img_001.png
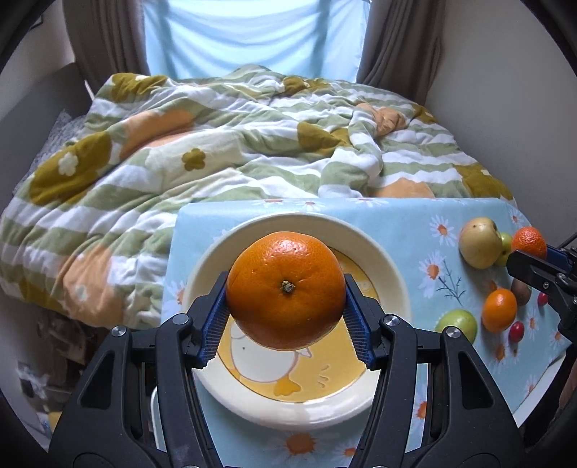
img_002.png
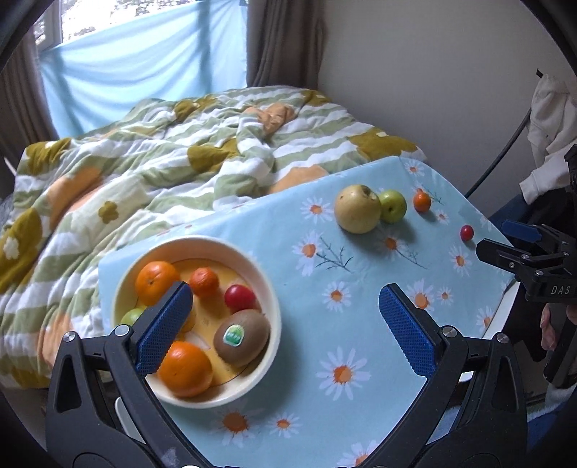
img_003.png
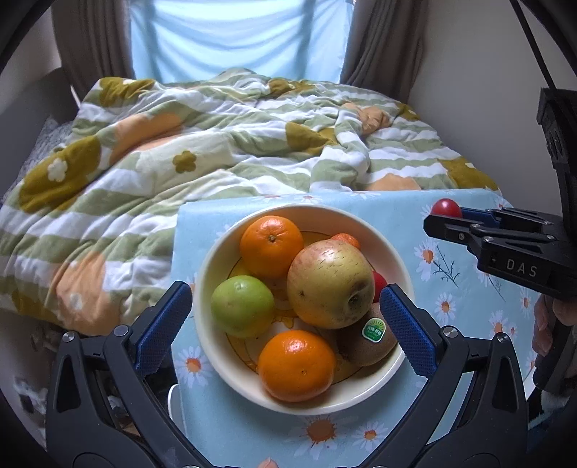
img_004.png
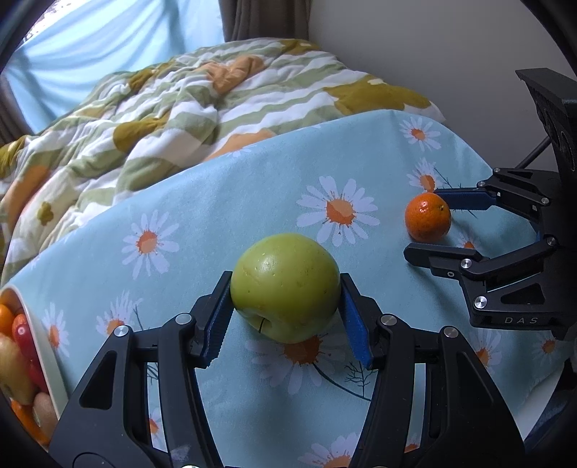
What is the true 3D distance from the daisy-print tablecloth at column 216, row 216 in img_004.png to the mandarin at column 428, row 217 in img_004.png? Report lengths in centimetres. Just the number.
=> 14.9
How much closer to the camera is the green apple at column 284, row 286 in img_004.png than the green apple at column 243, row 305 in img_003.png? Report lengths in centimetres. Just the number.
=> 6.4
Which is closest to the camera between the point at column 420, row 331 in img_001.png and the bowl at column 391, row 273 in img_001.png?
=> point at column 420, row 331 in img_001.png
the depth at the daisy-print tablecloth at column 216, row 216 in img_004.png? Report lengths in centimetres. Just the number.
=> 15.6
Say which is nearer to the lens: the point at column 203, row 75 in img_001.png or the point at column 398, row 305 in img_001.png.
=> point at column 398, row 305 in img_001.png
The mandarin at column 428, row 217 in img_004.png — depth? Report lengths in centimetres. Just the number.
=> 12.9
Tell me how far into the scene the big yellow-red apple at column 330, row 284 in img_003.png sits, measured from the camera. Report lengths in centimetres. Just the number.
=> 14.0
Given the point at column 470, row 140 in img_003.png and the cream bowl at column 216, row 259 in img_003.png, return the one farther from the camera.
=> point at column 470, row 140 in img_003.png
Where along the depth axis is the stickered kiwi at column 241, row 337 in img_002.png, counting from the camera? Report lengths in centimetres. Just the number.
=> 18.5
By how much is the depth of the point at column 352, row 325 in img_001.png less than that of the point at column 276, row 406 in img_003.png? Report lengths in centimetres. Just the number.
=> 3.0
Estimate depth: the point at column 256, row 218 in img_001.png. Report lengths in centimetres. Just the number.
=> 21.1
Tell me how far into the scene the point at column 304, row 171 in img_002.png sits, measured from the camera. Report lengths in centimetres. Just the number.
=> 62.9
